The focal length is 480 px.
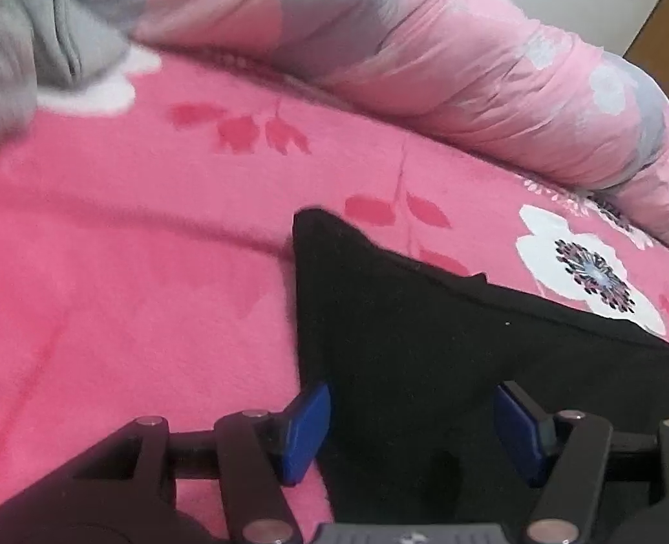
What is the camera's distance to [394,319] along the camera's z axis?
0.837 ft

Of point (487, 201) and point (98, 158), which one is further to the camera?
point (487, 201)

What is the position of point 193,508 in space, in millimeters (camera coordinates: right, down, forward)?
(-45, 70, 129)

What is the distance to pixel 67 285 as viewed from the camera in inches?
7.09

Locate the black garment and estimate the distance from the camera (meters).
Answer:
(472, 347), 0.269 meters

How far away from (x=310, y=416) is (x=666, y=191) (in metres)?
0.97

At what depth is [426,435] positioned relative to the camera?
0.649ft

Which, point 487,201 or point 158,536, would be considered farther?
point 487,201

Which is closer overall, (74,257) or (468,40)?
(74,257)

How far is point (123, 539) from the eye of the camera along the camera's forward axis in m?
0.06

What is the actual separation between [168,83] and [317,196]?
19.0 cm

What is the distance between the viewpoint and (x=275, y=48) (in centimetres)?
49.2

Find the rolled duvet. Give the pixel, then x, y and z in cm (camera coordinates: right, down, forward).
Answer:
(407, 50), at (7.5, -24.8, 50.0)

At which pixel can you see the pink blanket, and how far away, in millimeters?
(83,289), 183 millimeters

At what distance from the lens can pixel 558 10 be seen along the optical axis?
82.42 inches

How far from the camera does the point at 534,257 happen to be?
0.45 meters

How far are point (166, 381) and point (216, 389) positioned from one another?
0.064ft

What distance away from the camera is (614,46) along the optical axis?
217.0 centimetres

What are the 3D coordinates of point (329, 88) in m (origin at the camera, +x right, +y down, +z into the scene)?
(-0.010, -0.214, 0.540)

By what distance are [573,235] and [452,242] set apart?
0.858 feet
